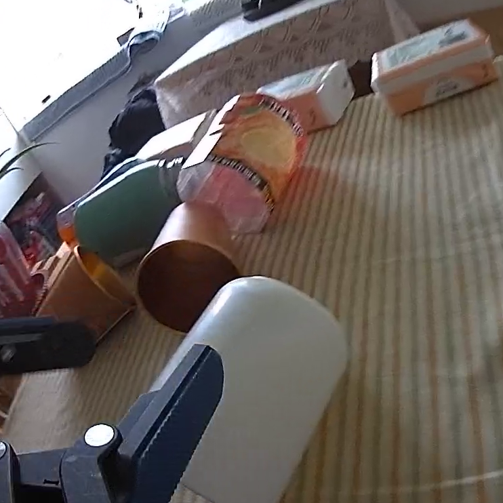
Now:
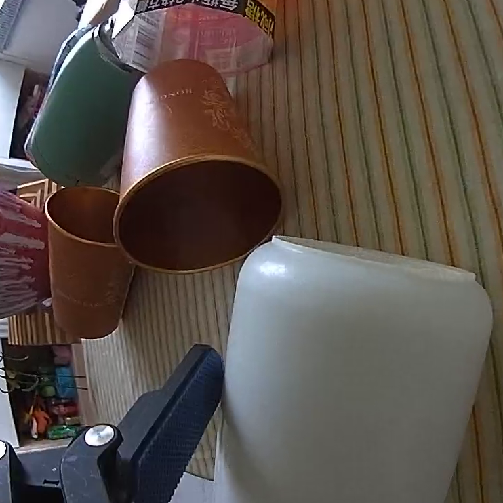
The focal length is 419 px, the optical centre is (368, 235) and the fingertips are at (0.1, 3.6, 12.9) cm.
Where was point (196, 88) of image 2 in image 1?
[215, 220]
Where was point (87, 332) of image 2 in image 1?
[61, 360]
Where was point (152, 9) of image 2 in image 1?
[214, 163]
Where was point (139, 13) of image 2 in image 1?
[205, 162]
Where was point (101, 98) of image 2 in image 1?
[142, 208]
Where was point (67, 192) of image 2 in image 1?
[87, 255]
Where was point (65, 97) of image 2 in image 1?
[112, 196]
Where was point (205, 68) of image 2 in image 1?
[222, 216]
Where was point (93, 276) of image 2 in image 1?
[82, 316]
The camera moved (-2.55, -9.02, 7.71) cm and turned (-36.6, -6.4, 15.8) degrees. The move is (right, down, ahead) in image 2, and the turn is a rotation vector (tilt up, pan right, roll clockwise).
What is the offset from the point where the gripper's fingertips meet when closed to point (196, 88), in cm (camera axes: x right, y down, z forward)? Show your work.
Match in image 1: (215, 220)
Lens distortion: too large to triangulate
Depth ≈ 15.9 cm
Right of the camera ≈ -7.3 cm
Down from the camera ≈ -6.2 cm
Offset = (right, down, depth) - fingertips = (-7.3, -6.2, 15.9) - (0.1, 3.6, 12.9) = (-7.4, -9.8, 3.0) cm
Between the fingers? no
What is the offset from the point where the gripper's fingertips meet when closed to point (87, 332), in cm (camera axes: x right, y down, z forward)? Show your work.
Match in image 1: (61, 360)
Lens distortion: too large to triangulate
Depth ≈ 22.8 cm
Right of the camera ≈ -18.7 cm
Down from the camera ≈ 6.5 cm
Offset = (right, down, depth) - fingertips = (-18.7, 6.5, 22.8) - (0.1, 3.6, 12.9) = (-18.8, 2.9, 9.9) cm
Between the fingers? no
